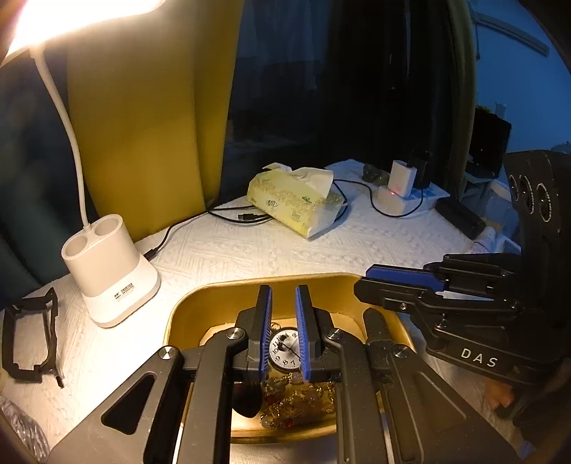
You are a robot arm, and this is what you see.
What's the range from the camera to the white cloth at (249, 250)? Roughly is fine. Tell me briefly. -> 280 mm or so.
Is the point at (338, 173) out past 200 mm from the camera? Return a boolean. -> true
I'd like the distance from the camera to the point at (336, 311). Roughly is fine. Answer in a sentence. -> It's about 197 mm away.
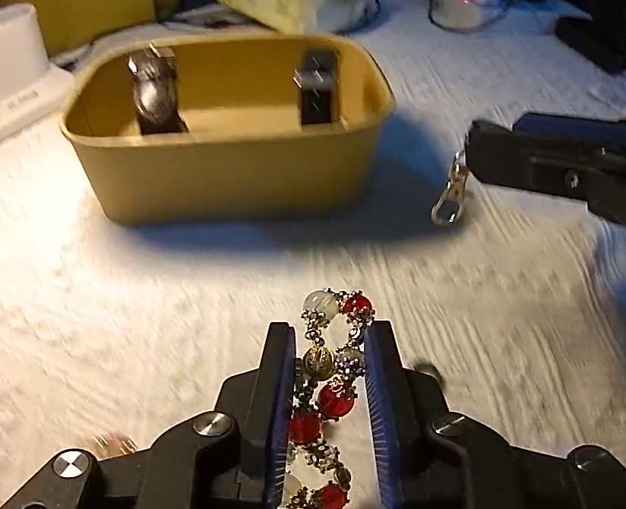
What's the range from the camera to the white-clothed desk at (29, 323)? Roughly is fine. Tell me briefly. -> 182 mm or so.
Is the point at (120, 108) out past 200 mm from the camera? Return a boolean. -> true
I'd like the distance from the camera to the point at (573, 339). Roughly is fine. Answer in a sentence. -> It's about 186 mm away.
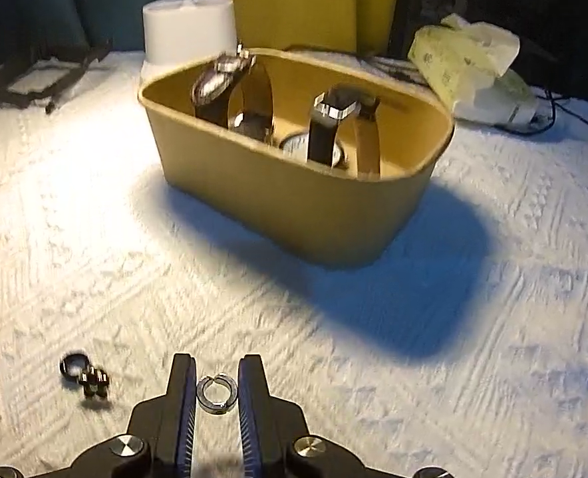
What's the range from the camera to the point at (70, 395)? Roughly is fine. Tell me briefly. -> 132 mm or so.
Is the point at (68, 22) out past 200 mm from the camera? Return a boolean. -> true
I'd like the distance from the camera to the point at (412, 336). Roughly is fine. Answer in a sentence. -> It's about 167 mm away.
